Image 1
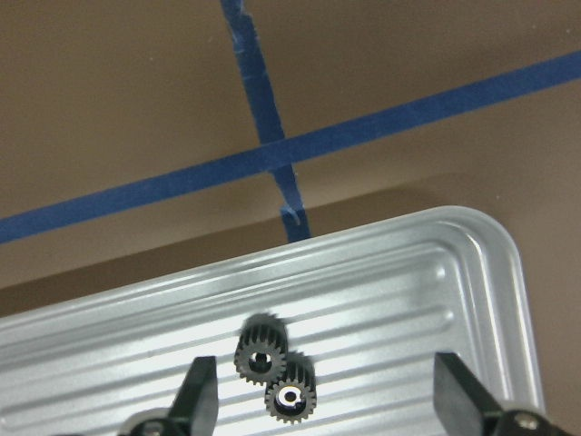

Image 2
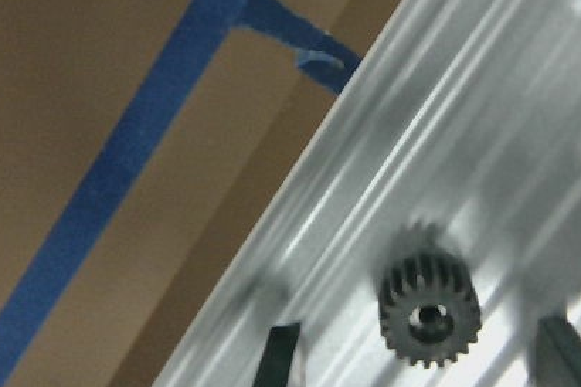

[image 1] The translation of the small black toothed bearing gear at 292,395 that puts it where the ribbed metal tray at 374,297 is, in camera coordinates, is 0.034m to the right, 0.040m up and 0.002m forward.
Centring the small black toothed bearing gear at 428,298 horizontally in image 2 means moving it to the left.
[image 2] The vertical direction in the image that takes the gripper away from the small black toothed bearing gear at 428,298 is down.
